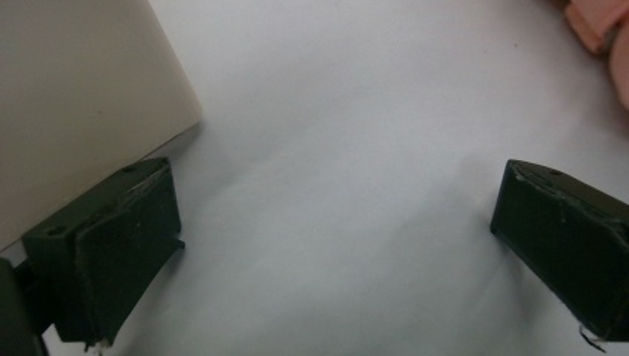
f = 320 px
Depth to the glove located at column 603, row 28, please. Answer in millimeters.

126 mm

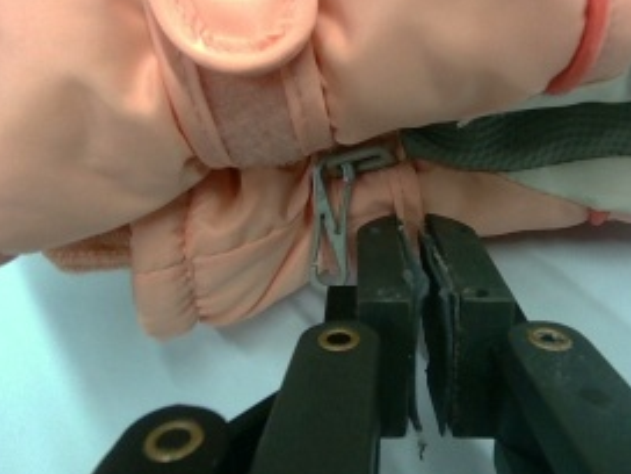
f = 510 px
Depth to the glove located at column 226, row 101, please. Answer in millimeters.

90 mm

